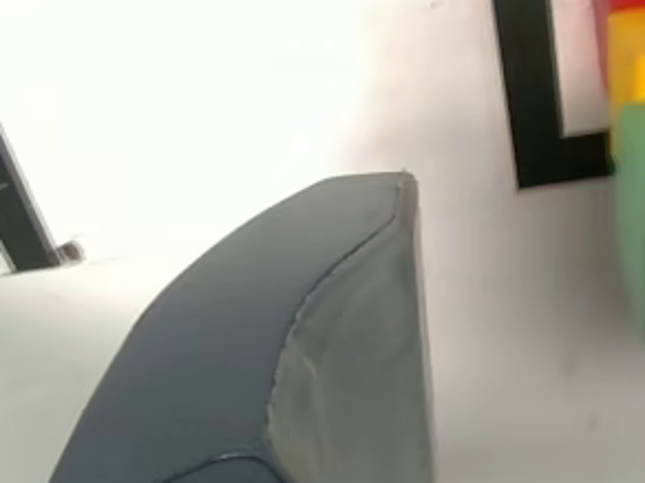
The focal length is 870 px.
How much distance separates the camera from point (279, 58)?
28.1 centimetres

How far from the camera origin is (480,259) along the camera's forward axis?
12.09 inches

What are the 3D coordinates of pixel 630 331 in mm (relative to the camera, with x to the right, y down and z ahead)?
(116, 34, 314)

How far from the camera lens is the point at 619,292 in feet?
1.005

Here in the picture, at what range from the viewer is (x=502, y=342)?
32.3 cm

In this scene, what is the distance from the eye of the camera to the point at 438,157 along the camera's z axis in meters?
0.290

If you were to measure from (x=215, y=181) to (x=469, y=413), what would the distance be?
0.136 m

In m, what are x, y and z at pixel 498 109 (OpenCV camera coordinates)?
(0.058, -0.043, 0.279)

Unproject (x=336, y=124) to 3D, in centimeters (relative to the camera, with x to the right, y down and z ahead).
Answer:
(0.5, -3.9, 28.9)

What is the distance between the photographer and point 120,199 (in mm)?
313

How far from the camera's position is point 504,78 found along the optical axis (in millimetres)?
274

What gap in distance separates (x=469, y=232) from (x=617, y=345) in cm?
7.5

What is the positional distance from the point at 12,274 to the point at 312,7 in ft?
0.507

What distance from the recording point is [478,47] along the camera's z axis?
271 mm

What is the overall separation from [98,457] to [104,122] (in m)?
0.234

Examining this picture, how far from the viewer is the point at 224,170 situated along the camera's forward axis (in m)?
0.302

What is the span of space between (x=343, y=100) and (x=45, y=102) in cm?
10.0
